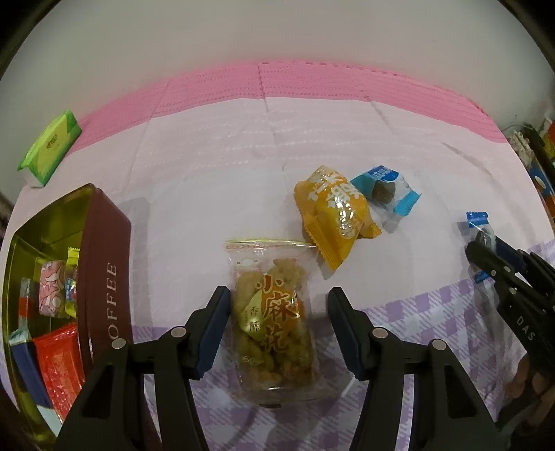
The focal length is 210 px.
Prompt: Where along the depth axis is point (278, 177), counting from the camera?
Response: 16.2 cm

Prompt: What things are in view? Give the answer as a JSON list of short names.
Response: ["clear packet with amber contents", "yellow-orange wrapped item", "blue wrapped item", "small blue and white item in the right-hand gripper", "brown container with colourful packets", "green block-shaped item", "black gripper fingers", "white surface with a pink edge"]

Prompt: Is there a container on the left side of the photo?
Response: Yes, there is a dark brown container on the left.

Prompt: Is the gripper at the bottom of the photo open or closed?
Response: Partly open

